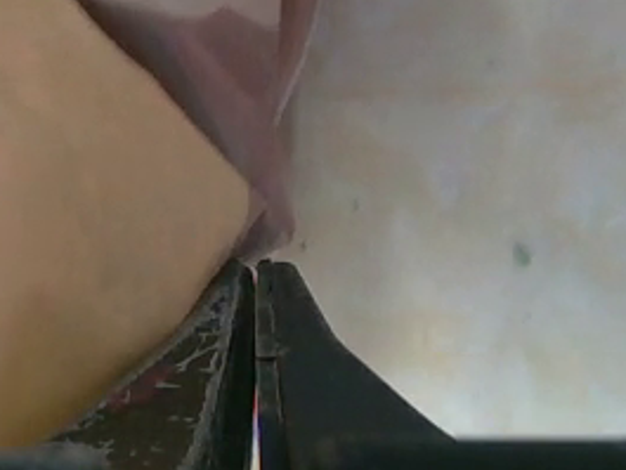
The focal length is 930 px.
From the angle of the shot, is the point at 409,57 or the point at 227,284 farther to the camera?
the point at 409,57

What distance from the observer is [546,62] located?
144 mm

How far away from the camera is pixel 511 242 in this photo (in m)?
0.16

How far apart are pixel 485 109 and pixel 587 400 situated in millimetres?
54

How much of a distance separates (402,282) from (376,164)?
0.02m

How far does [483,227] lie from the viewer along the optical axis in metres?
0.16

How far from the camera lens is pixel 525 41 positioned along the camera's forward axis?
0.14 m

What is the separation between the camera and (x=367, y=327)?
18.4cm

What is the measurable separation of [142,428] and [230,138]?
71 millimetres

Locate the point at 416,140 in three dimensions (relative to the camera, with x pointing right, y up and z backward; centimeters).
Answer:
(1.8, 1.7, -16.1)

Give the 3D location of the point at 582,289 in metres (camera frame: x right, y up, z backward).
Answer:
(0.045, -0.009, -0.156)

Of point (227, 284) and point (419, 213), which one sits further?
point (419, 213)

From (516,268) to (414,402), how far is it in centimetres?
3.9

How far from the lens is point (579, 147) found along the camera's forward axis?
0.15 metres

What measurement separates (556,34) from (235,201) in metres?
0.06

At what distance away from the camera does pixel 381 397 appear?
9.2 centimetres

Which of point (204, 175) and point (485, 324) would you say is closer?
point (204, 175)

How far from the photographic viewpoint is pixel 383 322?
0.594 ft

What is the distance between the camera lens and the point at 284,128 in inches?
6.87

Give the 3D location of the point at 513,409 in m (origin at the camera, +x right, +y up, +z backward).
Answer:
(0.036, -0.031, -0.173)
